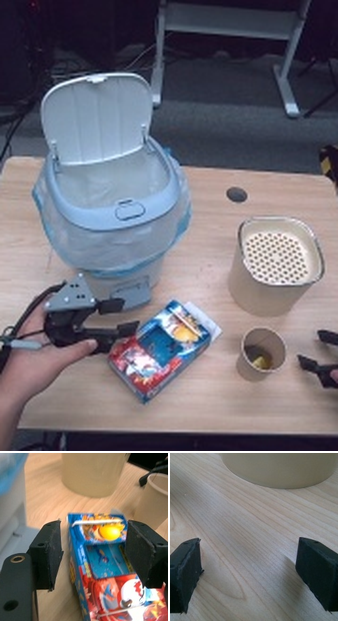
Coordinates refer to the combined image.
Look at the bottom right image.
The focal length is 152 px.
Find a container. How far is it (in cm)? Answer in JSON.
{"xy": [283, 469], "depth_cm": 12.8}
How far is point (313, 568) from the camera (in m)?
0.08
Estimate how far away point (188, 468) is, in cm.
16.1
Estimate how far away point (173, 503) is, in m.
0.14
